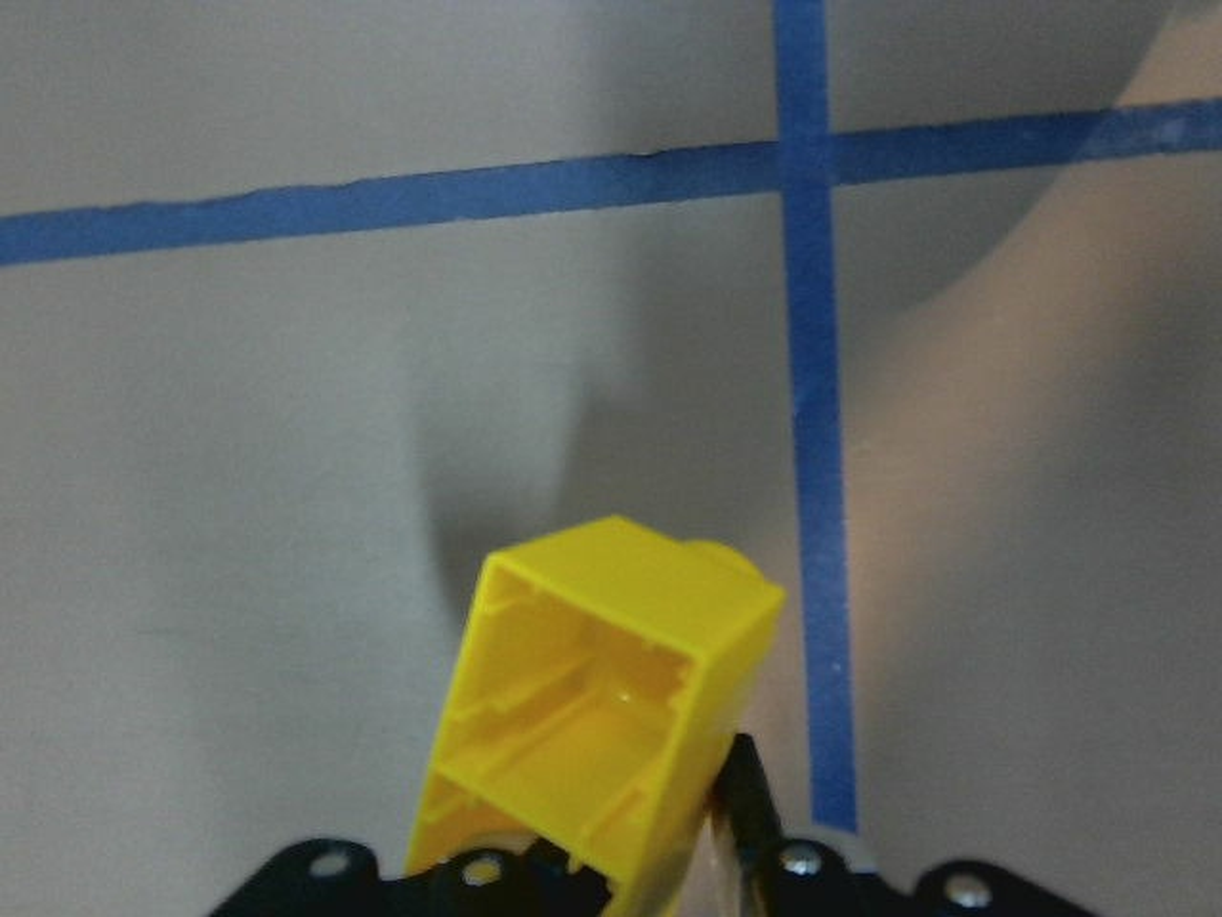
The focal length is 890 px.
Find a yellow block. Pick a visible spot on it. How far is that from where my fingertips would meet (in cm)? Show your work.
Where the fingertips would meet: pixel (684, 780), depth ≈ 16.0 cm
Yellow block: pixel (566, 621), depth ≈ 14.6 cm
Forward = object depth - fingertip depth = 14.6 - 16.0 = -1.4 cm
Right of the fingertips ≈ -2.1 cm
Down from the fingertips ≈ -3.1 cm
Distance = sqrt(forward^2 + right^2 + down^2) = sqrt((-1.4)^2 + (-2.1)^2 + (-3.1)^2) = 4.0 cm
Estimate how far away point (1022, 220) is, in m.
0.180
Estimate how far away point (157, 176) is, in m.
0.181
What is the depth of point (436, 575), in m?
0.190
